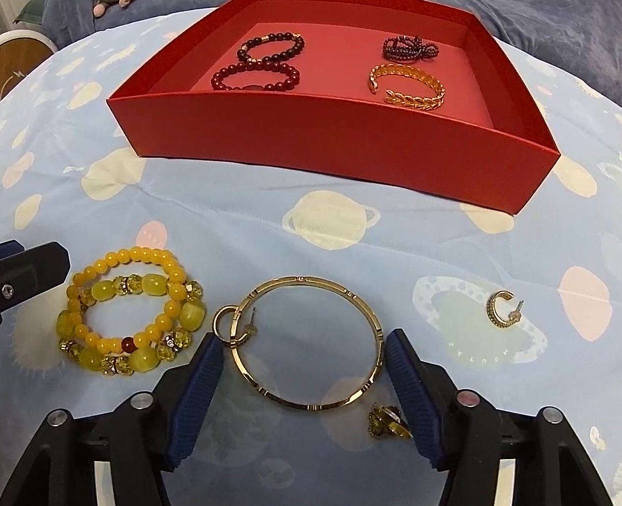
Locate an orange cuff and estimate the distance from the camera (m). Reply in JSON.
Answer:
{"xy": [409, 86], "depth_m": 0.209}

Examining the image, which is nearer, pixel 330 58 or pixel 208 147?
pixel 208 147

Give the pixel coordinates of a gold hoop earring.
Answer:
(227, 319)

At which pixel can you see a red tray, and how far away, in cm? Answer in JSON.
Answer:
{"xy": [323, 143], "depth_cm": 14.2}

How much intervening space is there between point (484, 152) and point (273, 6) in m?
0.292

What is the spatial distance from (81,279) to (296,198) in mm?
120

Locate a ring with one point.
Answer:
(388, 420)

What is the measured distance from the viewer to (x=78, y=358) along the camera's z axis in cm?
11.1

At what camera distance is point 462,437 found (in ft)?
0.204

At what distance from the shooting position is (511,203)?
0.461ft

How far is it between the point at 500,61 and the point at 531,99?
0.069m

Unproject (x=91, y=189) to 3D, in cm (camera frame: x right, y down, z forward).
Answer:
(-14.4, -4.3, 16.6)

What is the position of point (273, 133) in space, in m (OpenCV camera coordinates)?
(-0.018, -0.058, 0.142)

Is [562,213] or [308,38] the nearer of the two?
[562,213]

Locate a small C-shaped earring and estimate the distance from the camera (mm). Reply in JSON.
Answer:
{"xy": [501, 307], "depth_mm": 124}

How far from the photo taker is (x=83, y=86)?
9.83 inches

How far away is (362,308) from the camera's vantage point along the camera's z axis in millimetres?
126

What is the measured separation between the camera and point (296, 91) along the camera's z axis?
0.668ft

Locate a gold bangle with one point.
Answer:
[307, 342]

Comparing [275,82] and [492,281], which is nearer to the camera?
[492,281]

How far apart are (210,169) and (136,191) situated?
0.156 ft

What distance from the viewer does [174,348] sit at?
0.384 feet

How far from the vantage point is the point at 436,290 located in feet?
0.426
